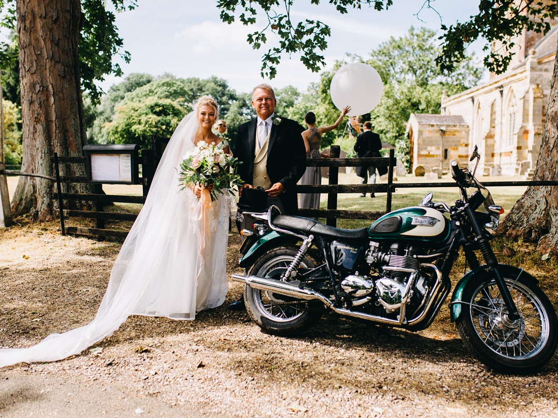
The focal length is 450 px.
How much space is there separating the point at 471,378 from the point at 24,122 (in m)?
9.74

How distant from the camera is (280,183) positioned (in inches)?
185

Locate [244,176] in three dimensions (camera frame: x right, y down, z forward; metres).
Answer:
(-0.38, -0.36, 4.92)

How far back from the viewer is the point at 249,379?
3.21 m

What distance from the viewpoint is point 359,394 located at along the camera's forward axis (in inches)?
118

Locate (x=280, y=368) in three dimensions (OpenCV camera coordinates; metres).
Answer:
(0.01, 1.20, 3.39)

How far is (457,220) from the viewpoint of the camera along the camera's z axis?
3548 mm

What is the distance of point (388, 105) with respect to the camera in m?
47.7

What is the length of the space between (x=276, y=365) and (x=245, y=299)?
36.0 inches

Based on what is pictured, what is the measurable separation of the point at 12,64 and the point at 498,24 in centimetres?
1508

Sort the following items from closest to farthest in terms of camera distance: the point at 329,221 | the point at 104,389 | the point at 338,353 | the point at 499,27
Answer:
1. the point at 104,389
2. the point at 338,353
3. the point at 329,221
4. the point at 499,27

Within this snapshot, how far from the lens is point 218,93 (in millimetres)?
78457

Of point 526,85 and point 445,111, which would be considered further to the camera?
point 445,111

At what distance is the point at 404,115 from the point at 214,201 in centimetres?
4705

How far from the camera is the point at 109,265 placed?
6.84 m

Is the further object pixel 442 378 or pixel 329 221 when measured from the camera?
pixel 329 221

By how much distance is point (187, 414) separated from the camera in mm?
2762

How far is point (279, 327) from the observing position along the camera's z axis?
13.1ft

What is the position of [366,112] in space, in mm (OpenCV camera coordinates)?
(1935, -2135, 9915)

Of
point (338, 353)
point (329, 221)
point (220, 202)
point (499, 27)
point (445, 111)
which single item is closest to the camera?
point (338, 353)

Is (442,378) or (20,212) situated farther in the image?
(20,212)

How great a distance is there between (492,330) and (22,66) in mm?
10047

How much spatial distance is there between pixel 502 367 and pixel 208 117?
3.54m
